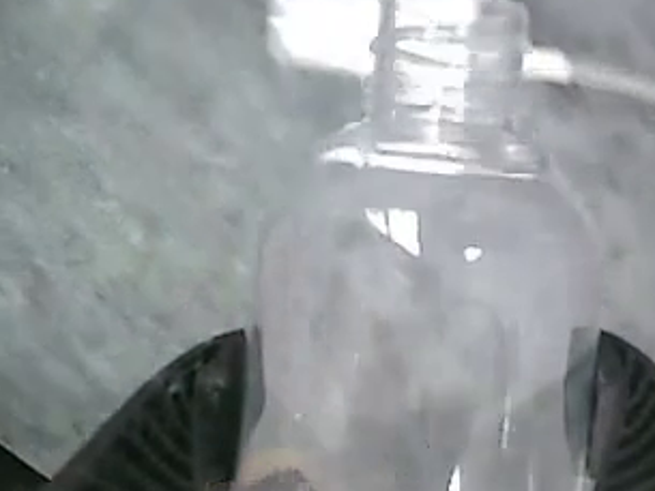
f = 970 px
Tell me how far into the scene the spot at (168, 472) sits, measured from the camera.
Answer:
108 mm
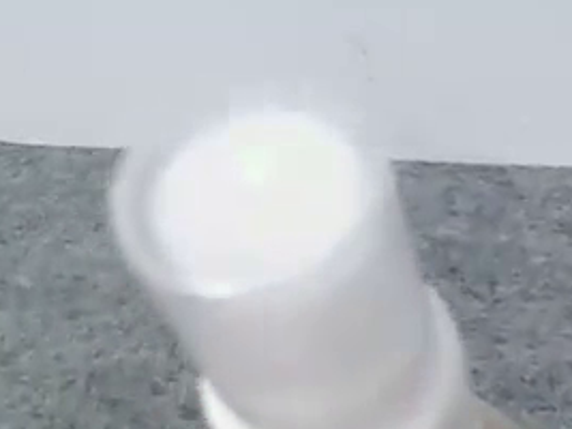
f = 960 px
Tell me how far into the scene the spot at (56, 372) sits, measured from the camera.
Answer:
270 mm
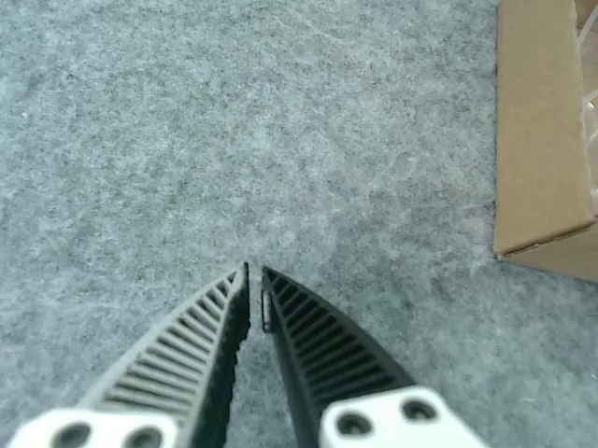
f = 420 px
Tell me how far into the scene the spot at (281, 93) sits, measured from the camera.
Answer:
194 mm
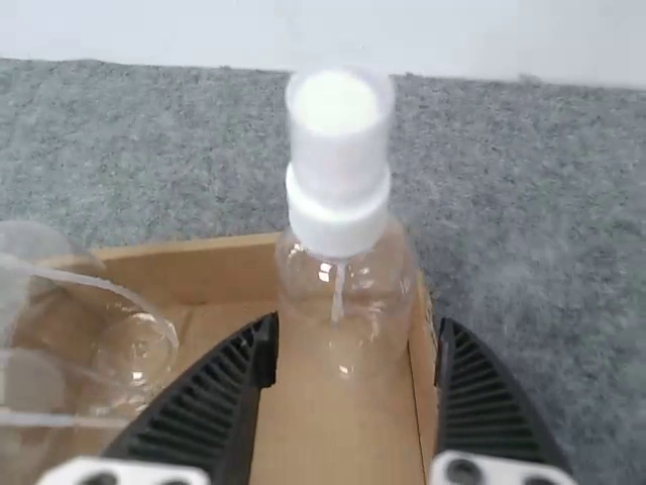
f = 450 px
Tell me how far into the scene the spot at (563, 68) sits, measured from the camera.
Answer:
259 mm
